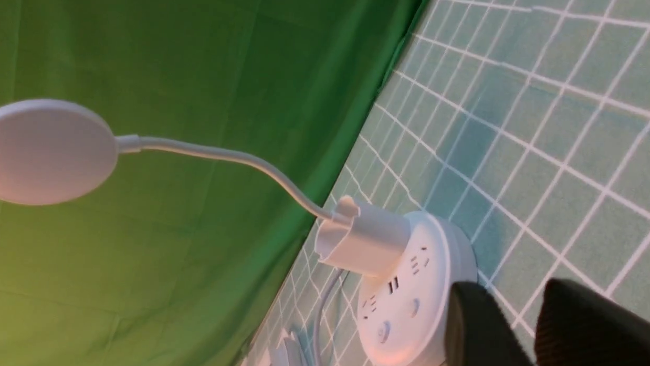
Depth estimate for the spot at pixel (365,230), please.
About 38.8 cm.

how far away is the spot at pixel (130,281) from the camera in this shot
That's 72.3 cm.

What depth does the camera see the spot at pixel (133,15) at?
Somewhere near 56.5 cm.

Do you think the spot at pixel (273,203) or the spot at pixel (54,105) is closer to the camera?
The spot at pixel (54,105), it seems.

The spot at pixel (177,284) is how far from the camera?
That's 73.8 cm.

How much distance separates the camera from the spot at pixel (509,30)?
Somewhere near 41.7 cm.

